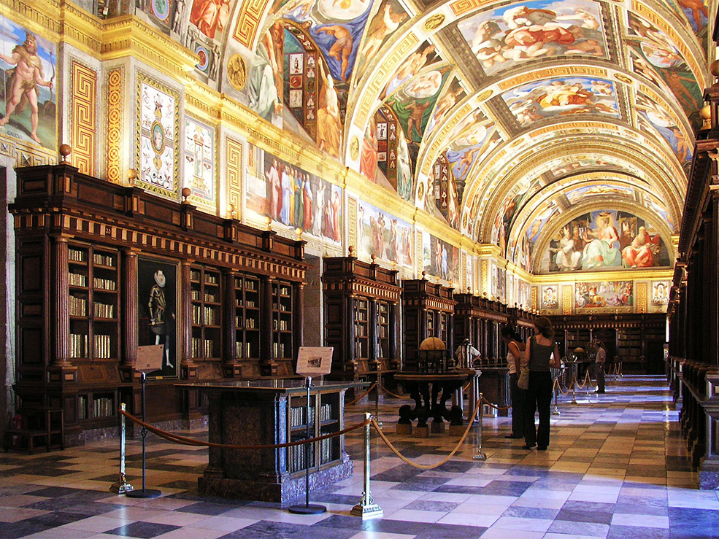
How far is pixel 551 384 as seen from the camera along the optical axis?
10515mm

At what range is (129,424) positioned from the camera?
1150 centimetres

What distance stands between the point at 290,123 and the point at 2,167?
9.42 metres

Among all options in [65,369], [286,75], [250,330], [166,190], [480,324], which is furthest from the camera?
[480,324]

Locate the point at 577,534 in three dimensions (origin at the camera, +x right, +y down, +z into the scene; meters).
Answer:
(1.68, 2.03, 5.63)

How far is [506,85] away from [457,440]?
58.4 ft

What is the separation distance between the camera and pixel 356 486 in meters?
7.68

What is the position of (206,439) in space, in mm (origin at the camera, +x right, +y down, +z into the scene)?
(-2347, 2616, 11268)

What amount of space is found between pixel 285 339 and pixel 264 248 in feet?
7.89

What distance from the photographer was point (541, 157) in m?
36.1

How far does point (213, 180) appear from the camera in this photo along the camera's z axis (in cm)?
1492

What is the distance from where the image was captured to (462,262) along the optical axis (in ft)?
112

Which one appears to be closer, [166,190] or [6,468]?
[6,468]

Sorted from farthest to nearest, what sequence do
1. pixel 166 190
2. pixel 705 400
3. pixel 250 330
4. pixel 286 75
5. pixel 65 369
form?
1. pixel 286 75
2. pixel 250 330
3. pixel 166 190
4. pixel 65 369
5. pixel 705 400

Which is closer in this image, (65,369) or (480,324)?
(65,369)

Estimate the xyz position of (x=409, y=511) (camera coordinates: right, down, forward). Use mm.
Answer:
(444, 2136, 6462)

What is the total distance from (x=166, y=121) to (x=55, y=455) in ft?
20.3

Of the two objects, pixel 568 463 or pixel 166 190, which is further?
pixel 166 190

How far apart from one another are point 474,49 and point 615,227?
96.1 ft

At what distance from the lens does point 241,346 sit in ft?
49.3

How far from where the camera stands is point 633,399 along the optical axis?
73.4 ft

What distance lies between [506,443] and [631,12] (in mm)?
13889

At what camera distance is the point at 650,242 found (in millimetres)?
47641
